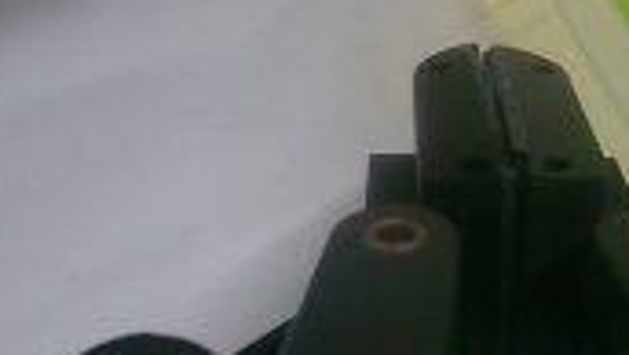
How far away from the viewer does the surface at 126,71 sit in centimetres?
12.4 centimeters

In this picture, how far from the camera is the surface at 349,254 in centimetres?
7.7 centimeters

Which is closer: the surface at 63,107, the surface at 378,239?
the surface at 378,239

What is the Euclidean distance between the surface at 63,107 and the surface at 506,334 in centimetres?
7.3 centimeters

Depth estimate for the surface at 506,334, please. Measure in centimetres.
8.6 centimeters

Can you estimate how far the surface at 184,331 is from the surface at 27,78 in centimetres?
4.3 centimeters

